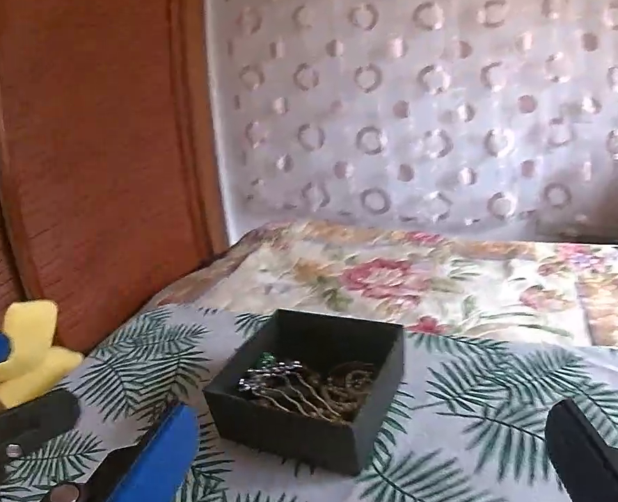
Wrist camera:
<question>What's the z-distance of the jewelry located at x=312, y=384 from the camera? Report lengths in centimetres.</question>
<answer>35.9 centimeters.</answer>
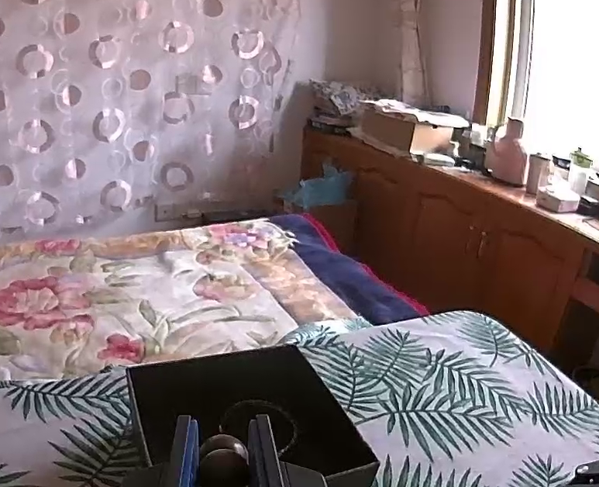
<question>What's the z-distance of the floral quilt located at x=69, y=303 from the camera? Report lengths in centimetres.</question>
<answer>100.8 centimeters.</answer>
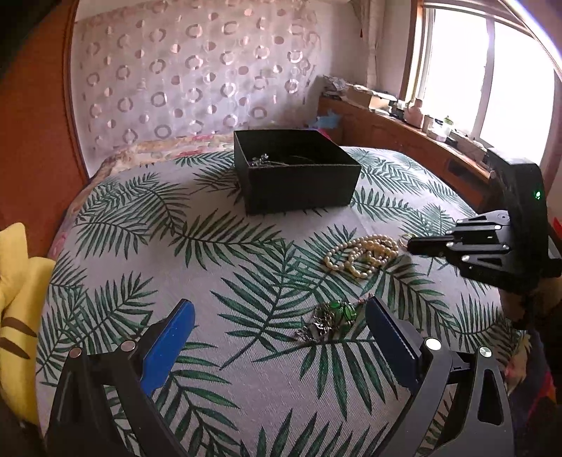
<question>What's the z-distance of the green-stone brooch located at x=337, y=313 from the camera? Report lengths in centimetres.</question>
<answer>15.4 centimeters.</answer>
